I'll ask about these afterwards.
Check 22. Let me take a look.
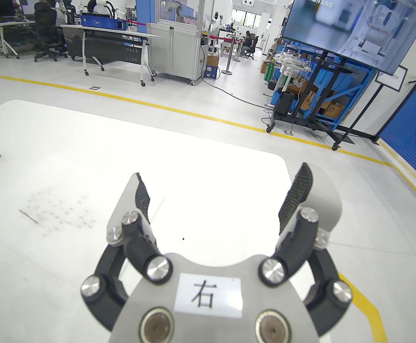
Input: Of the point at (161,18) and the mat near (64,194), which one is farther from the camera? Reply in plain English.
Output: The point at (161,18), by depth.
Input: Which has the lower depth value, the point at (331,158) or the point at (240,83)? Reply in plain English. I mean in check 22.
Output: Pretty sure it's the point at (331,158).
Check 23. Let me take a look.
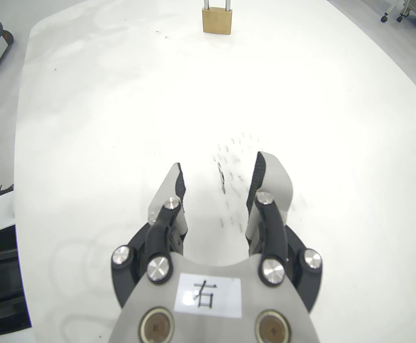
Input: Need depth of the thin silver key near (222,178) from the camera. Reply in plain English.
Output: 0.16 m or so.
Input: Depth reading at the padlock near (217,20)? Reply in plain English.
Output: Close to 0.22 m.
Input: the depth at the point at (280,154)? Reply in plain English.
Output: Around 0.17 m.
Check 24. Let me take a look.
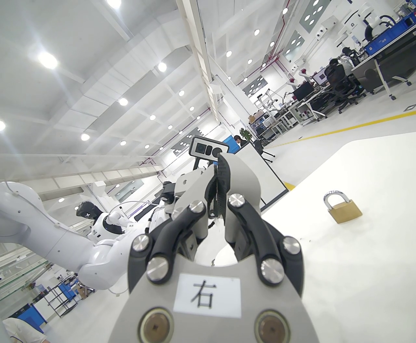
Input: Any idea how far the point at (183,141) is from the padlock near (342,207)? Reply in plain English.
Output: My estimate is 5.95 m.
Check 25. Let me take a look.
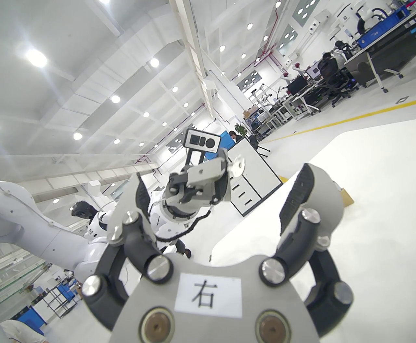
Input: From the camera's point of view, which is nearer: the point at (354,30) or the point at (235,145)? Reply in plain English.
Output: The point at (235,145), I think.
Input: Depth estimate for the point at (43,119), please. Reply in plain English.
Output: Maybe 2.77 m.
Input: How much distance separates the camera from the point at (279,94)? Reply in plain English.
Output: It's about 5.51 m away.
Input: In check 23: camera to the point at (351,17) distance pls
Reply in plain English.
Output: Around 0.25 m.
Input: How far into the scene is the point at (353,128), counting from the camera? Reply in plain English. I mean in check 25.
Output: It's about 1.88 m away.
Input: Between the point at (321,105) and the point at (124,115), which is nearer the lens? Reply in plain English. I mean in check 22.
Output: The point at (124,115) is closer to the camera.
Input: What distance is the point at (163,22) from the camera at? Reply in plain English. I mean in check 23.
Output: Depth: 0.26 m.
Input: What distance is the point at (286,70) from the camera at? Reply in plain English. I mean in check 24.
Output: Roughly 5.66 m.
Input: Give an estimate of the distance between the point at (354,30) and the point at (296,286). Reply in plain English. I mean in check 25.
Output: They're about 4.17 m apart.
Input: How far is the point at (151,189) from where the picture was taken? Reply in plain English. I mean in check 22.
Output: Somewhere near 0.34 m.
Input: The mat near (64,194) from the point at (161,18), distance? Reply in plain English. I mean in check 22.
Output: It comes to 3.41 m.
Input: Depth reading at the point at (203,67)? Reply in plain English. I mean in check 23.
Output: Around 0.22 m.
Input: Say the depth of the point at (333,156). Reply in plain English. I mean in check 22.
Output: About 1.84 m from the camera.
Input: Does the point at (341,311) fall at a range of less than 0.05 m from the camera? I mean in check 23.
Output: Nope.
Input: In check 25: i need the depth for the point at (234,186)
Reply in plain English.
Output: It's roughly 1.98 m from the lens.
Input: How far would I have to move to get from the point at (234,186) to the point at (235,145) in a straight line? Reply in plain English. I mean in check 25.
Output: approx 0.52 m
